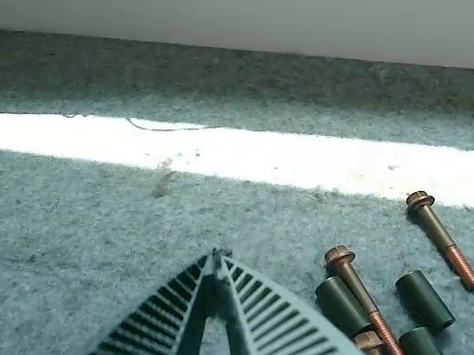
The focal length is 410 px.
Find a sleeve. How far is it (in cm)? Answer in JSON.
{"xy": [424, 299], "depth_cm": 23.8}
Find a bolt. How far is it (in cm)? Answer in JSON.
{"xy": [363, 292], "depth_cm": 24.3}
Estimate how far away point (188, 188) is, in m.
0.306
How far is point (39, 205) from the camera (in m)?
0.288
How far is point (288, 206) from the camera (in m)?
0.299
